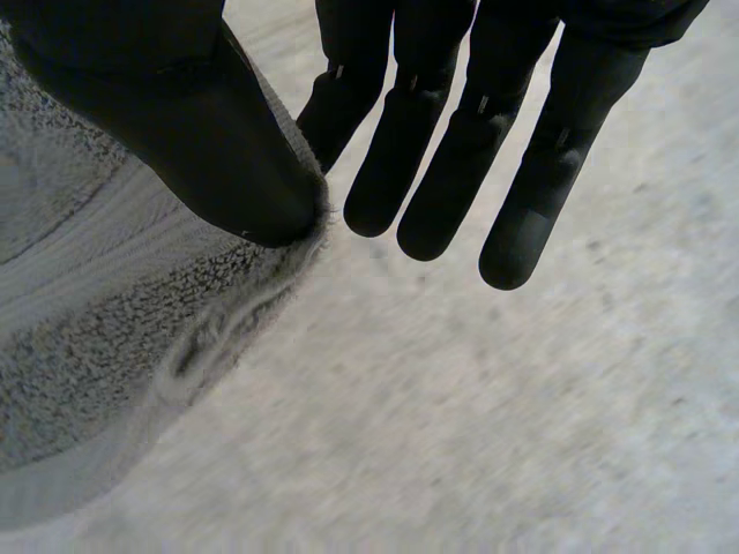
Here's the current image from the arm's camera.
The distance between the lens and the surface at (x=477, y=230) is 56 cm.
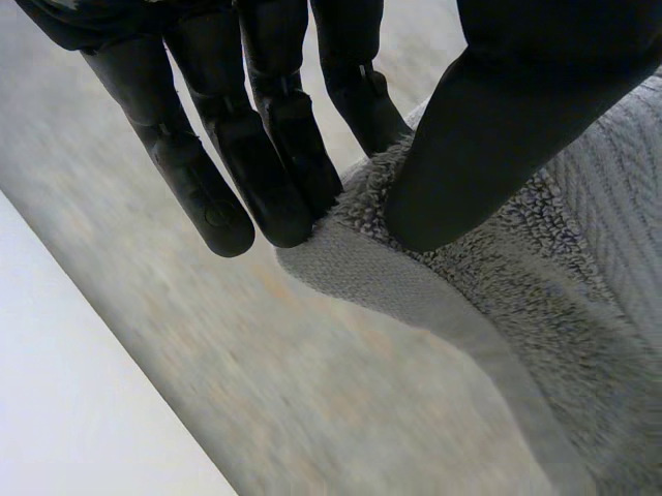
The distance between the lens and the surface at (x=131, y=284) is 63 cm.
